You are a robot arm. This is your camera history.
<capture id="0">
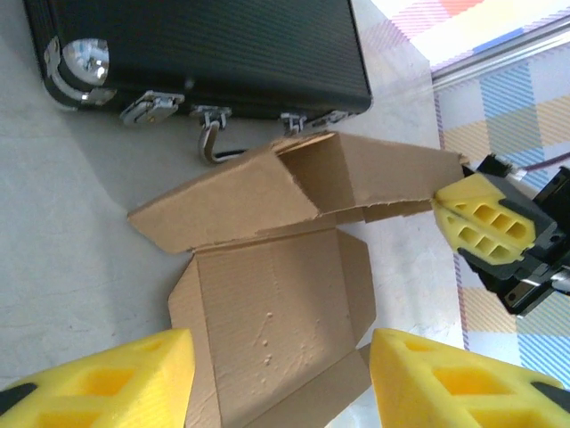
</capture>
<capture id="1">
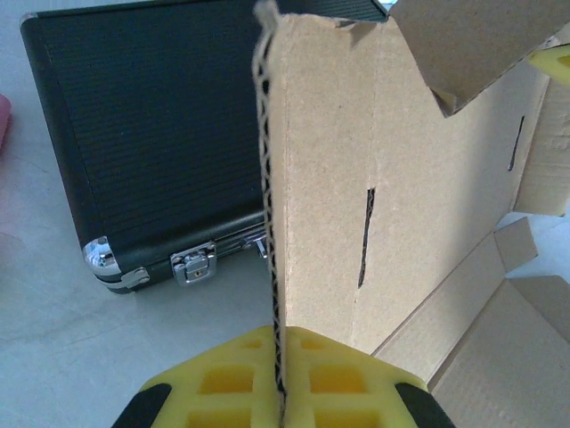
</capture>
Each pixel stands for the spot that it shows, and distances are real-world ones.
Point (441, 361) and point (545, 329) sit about 9.8 cm from each other.
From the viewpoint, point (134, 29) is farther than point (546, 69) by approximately 12.0 cm.
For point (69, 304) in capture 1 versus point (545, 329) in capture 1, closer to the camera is point (69, 304) in capture 1.
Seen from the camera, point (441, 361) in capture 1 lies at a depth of 22.9 cm.
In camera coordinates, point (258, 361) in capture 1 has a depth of 7.2 cm.
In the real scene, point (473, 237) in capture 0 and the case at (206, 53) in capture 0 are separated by 21.2 cm, point to point.
